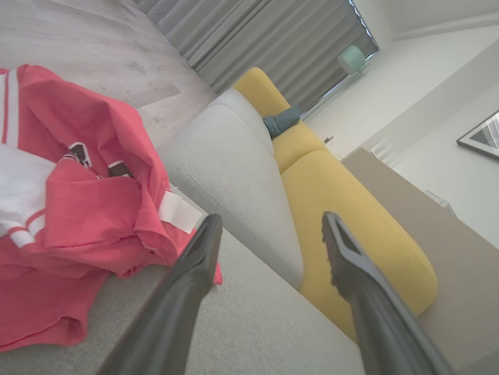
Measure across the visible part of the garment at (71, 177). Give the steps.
Physical size: about 19.4 cm
Edge pixels: (71, 83), (71, 345)
Size in pixels = 345 - 83 = 262 px
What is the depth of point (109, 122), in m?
0.20
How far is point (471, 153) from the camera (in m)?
1.55
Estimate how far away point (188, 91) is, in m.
2.45
